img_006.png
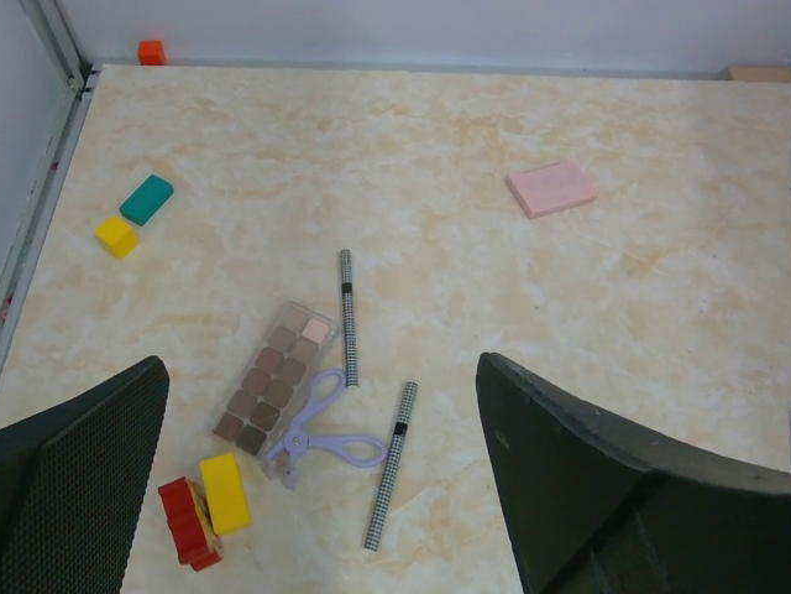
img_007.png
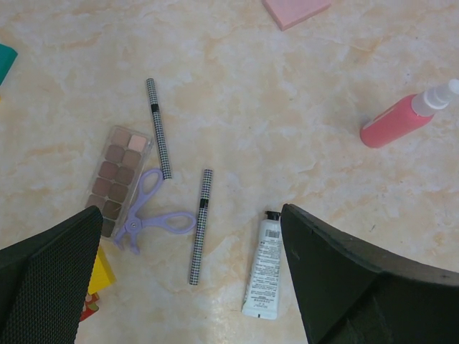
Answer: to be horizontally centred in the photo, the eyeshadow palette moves right.
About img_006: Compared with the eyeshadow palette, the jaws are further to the right in the image.
